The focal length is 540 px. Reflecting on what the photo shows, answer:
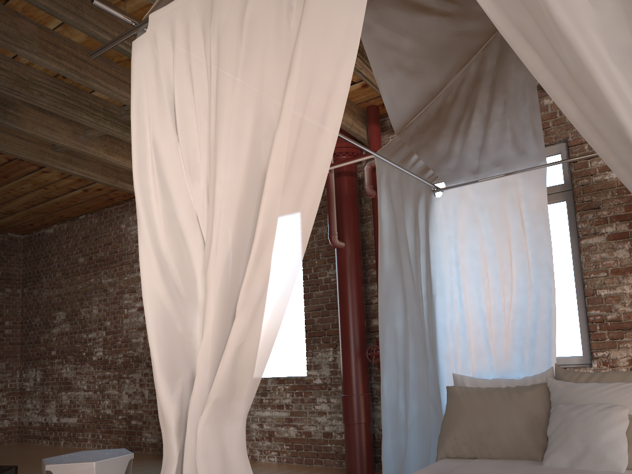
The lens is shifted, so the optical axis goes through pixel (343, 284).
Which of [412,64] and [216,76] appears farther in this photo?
[412,64]

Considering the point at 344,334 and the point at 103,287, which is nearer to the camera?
the point at 344,334

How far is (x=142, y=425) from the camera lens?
274 inches

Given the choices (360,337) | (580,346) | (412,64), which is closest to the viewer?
(412,64)

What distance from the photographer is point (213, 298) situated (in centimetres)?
135

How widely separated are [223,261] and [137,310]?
20.8 ft

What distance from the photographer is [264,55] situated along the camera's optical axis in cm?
136

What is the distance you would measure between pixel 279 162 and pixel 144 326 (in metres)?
6.39

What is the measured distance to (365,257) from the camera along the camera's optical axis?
17.4ft

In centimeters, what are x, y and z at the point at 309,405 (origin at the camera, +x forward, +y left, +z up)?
(551, 33, -123)

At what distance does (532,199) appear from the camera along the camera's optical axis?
317 cm

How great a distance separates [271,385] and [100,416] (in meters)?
3.13

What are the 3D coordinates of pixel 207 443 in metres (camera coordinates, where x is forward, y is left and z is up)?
(1.38, 0.34, -0.40)

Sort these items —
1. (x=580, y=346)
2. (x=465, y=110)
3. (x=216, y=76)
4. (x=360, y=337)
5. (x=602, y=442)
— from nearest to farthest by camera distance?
(x=216, y=76) < (x=602, y=442) < (x=465, y=110) < (x=580, y=346) < (x=360, y=337)

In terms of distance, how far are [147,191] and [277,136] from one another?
0.48 metres

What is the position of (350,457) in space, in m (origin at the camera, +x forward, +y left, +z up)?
(4.83, -0.08, -1.53)

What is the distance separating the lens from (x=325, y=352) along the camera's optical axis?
546 cm

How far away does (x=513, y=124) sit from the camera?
2.96m

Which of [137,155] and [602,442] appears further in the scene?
[602,442]

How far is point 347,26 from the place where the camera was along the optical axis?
1.24 metres

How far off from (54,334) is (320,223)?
513 cm

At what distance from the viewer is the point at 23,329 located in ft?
29.0

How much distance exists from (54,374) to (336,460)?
5.21m
